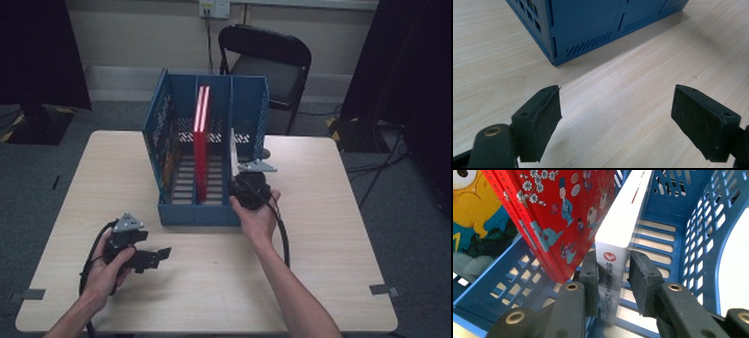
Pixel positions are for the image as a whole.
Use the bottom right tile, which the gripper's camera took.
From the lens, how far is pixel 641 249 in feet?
0.790

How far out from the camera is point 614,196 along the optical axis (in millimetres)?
277

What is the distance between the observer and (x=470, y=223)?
16.5 cm

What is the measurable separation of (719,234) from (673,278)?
94 millimetres

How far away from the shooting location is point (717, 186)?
0.162 meters

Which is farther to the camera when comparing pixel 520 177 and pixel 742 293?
pixel 742 293

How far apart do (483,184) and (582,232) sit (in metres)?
0.119

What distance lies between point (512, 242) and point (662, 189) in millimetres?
244

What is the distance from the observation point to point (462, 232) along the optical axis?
16.1cm

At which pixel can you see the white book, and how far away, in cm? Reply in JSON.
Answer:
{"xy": [620, 235], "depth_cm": 7.0}

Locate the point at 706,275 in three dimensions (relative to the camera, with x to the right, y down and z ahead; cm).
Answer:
(8.7, 1.8, 12.4)

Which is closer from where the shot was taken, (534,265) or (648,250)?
(534,265)

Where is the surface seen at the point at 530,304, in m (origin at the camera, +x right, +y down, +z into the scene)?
(-0.087, 0.064, 0.188)

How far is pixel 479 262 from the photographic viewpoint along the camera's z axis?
185 mm

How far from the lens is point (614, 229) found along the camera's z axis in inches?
2.85

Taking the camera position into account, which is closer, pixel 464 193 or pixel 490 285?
pixel 490 285

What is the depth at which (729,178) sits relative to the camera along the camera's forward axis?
139 mm

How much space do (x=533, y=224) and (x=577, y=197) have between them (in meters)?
0.066
